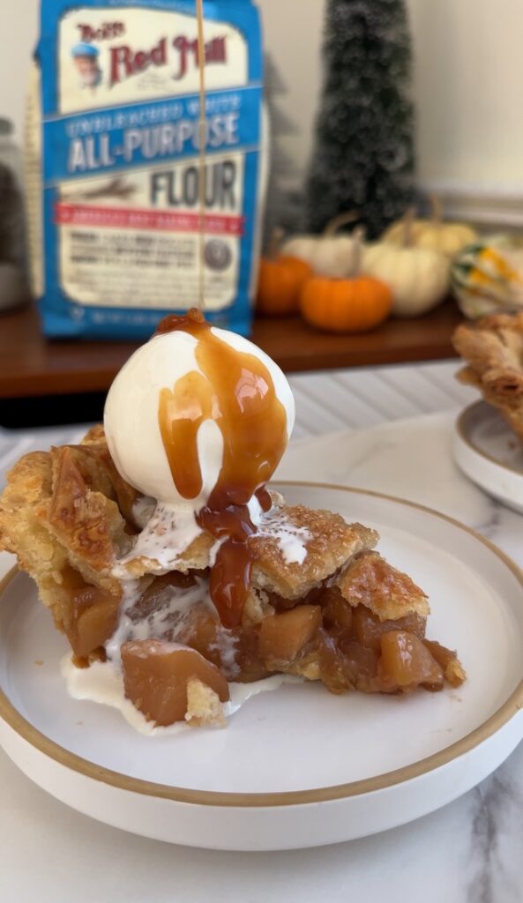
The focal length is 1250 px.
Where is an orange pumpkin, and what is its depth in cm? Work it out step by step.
Position in the image: (346, 299)
Opposite edges: (302, 313), (387, 286)
Span in pixels = √((387 − 302)² + (313 − 286)²) = 89 px
True span ≈ 6.8 cm
Depth = focal length × true span ÷ span in pixels = 1250 × 6.8 ÷ 89 = 95.5 cm
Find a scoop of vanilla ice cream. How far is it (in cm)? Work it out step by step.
Position in the image: (144, 414)
Opposite edges: (123, 479), (230, 332)
Span in pixels = √((230 − 123)² + (479 − 332)²) = 182 px
True span ≈ 5.9 cm
Depth = focal length × true span ÷ span in pixels = 1250 × 5.9 ÷ 182 = 40.5 cm
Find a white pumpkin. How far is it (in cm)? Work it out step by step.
Position in the image: (433, 233)
Opposite edges: (385, 229), (477, 235)
Span in pixels = √((477 − 385)² + (235 − 229)²) = 92 px
True span ≈ 7.4 cm
Depth = focal length × true span ÷ span in pixels = 1250 × 7.4 ÷ 92 = 100.5 cm
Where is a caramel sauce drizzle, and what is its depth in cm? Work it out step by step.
Position in the image: (244, 450)
Opposite edges: (197, 311), (238, 623)
Span in pixels = √((238 − 197)² + (623 − 311)²) = 315 px
True span ≈ 10.2 cm
Depth = focal length × true span ÷ span in pixels = 1250 × 10.2 ÷ 315 = 40.5 cm
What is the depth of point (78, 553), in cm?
40.2
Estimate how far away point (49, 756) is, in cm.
34.7
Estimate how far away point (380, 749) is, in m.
0.370
